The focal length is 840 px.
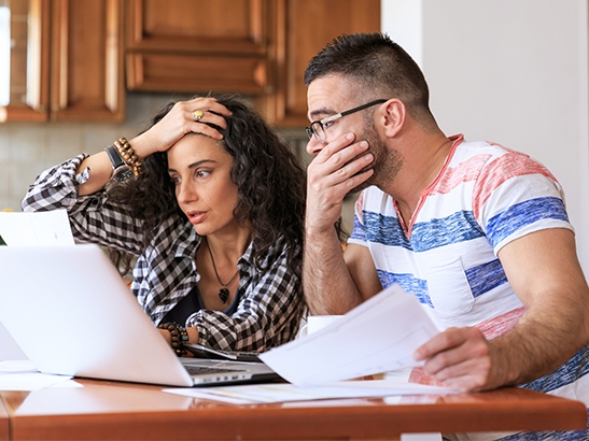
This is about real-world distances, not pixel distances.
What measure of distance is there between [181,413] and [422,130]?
819 millimetres

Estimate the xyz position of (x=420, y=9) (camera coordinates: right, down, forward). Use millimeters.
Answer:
(315, -528, 2095)

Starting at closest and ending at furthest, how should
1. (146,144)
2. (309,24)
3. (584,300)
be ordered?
(584,300)
(146,144)
(309,24)

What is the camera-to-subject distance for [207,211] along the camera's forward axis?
1673 mm

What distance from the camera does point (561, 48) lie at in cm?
219

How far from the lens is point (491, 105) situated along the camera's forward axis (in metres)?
2.15

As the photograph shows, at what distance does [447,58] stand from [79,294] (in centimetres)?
141

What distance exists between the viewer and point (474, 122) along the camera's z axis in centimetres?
214

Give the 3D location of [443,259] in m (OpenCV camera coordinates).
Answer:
(0.23, 0.06, 1.32)

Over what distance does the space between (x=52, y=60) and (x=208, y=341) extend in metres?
2.84

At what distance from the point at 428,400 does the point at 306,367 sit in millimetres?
136

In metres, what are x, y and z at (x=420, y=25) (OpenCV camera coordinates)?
(0.32, -0.49, 2.10)

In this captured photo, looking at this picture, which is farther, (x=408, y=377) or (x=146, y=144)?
(x=146, y=144)

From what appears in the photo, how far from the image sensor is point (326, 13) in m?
4.16

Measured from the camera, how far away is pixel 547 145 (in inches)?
86.2

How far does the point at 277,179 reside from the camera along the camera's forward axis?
1815 mm

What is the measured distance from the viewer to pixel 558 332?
0.97 meters

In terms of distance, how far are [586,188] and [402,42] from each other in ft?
2.02

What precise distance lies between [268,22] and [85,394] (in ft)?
11.2

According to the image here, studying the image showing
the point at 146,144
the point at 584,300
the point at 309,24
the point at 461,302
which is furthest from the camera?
the point at 309,24

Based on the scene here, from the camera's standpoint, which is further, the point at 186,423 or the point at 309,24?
the point at 309,24

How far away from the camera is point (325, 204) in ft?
4.81
